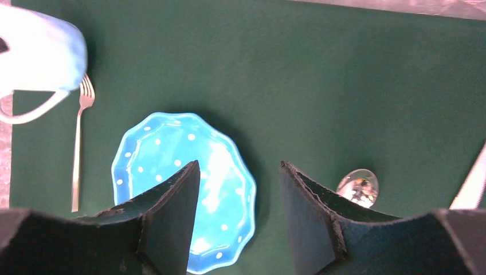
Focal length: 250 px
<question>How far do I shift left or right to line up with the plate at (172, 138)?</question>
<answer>Something like 8.2 centimeters to the left.</answer>
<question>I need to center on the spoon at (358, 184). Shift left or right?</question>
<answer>Right!</answer>
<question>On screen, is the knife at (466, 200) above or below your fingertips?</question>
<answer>The knife at (466, 200) appears below the fingertips in the photo.</answer>
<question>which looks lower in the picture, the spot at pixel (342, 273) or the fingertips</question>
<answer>In the picture, the spot at pixel (342, 273) appears lower than the fingertips.</answer>
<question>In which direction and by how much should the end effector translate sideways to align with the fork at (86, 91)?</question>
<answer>For the fork at (86, 91): 21.4 centimeters to the left.</answer>
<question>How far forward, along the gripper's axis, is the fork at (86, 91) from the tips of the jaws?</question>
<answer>18.5 centimeters more.</answer>
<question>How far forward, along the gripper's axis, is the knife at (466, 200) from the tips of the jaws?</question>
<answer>Estimated 1.2 centimeters.</answer>
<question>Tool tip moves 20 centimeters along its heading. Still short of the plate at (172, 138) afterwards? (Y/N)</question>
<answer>N.</answer>
